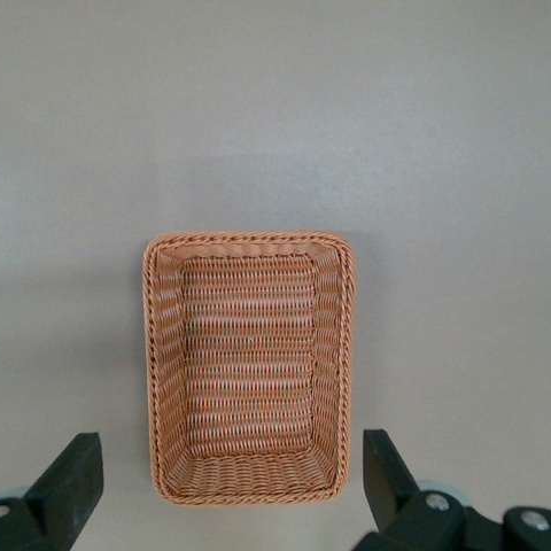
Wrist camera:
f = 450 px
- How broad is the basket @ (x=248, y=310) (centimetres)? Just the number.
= 23.6
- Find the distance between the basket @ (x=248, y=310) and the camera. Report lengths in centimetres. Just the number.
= 56.4
